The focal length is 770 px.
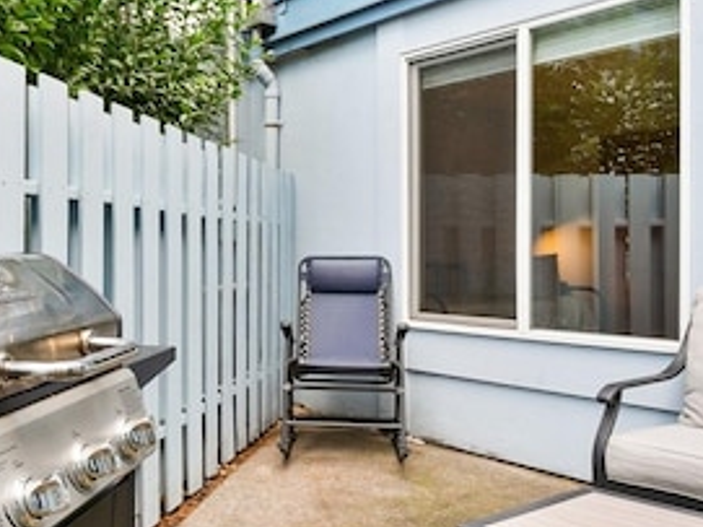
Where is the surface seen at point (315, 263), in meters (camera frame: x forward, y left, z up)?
(4.93, 0.25, 0.00)

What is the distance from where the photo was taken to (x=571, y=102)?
168 inches

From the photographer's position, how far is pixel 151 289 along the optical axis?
10.2ft

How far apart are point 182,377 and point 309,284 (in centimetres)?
152

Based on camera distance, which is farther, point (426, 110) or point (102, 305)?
point (426, 110)

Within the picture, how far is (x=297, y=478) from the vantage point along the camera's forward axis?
13.0ft

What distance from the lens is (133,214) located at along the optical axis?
2939 millimetres

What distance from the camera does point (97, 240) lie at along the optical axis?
2.60m

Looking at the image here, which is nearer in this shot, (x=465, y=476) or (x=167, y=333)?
(x=167, y=333)

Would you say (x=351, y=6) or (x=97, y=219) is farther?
(x=351, y=6)

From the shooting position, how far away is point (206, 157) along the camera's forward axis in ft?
12.4

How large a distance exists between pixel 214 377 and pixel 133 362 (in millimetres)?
2473

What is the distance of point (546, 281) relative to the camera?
4.33 metres

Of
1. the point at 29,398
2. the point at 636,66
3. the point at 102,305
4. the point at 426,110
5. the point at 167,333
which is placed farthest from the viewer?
the point at 426,110

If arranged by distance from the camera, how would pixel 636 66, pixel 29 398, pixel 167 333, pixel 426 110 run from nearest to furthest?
pixel 29 398
pixel 167 333
pixel 636 66
pixel 426 110

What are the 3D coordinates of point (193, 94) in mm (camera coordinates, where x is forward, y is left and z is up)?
(3864, 821, 865)

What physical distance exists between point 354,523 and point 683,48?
263 centimetres

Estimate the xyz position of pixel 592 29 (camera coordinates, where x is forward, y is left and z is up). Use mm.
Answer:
(4174, -1205, 1205)

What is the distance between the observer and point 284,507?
354 centimetres

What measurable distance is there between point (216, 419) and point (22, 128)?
2242mm

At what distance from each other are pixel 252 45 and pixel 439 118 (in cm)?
141

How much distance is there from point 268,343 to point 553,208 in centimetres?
189

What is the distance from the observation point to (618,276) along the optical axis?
409 cm
